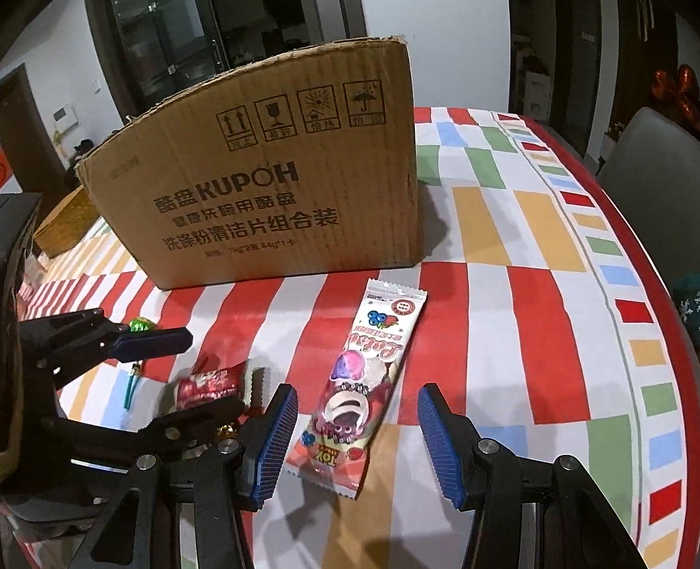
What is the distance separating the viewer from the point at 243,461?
6.9 centimetres

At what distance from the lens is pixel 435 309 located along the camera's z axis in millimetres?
180

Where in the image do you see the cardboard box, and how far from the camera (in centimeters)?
(268, 174), 14.9 centimeters

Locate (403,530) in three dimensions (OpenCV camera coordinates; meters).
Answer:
(0.025, 0.115, 0.099)

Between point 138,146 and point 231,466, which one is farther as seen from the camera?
point 138,146

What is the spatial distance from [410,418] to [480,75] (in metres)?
1.35

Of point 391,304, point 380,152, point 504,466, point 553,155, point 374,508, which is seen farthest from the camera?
point 553,155

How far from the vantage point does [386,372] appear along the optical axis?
14.6 centimetres

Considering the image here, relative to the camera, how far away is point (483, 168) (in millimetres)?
295

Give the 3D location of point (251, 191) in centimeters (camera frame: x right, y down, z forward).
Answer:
(-5.7, -5.5, 15.7)

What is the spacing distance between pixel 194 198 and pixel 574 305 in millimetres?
265

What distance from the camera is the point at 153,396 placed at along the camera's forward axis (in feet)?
0.55

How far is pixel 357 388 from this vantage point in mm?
143

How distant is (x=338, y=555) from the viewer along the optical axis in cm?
9.5

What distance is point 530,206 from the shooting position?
0.24 meters

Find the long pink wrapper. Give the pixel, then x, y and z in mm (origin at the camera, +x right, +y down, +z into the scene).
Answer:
(363,378), at (7, 49, 146)

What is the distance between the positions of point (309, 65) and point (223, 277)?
172 mm

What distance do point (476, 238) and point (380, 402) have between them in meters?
0.15

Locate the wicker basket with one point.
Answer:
(65, 221)

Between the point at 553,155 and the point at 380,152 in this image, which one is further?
the point at 553,155
